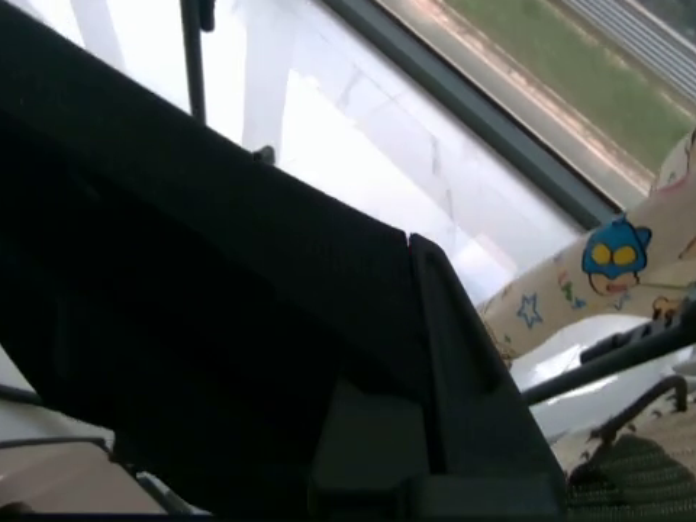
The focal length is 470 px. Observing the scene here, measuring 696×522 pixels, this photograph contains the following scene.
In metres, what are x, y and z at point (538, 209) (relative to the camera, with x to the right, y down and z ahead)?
(0.444, -0.120, 1.072)

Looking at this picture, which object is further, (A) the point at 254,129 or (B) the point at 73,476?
(A) the point at 254,129

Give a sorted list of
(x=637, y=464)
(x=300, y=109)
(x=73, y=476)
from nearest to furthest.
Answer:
(x=73, y=476), (x=637, y=464), (x=300, y=109)

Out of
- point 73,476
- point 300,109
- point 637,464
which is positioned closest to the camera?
point 73,476

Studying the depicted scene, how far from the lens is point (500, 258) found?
3.257 ft

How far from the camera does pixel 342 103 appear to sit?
1.116 meters

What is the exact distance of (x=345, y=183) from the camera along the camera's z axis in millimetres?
1014

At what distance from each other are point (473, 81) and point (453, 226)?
15.78 inches

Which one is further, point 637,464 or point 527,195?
point 527,195

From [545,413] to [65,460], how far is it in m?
0.803

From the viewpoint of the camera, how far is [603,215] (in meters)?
1.045

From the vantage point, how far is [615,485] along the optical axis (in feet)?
2.781

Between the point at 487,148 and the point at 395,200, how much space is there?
30.3 centimetres

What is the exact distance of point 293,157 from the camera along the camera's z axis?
3.326ft

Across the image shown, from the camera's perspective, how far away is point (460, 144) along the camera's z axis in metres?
1.123

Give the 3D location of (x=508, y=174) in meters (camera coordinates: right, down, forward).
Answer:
(0.383, -0.207, 1.106)

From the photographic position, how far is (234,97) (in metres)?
1.041

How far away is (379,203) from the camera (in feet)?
3.299

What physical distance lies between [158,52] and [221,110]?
0.210 metres

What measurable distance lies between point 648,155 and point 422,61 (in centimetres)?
57.1

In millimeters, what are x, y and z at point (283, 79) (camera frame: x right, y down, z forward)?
(-151, -428, 1103)

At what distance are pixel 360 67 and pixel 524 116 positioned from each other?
423 mm

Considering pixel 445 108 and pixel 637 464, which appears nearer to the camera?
pixel 637 464
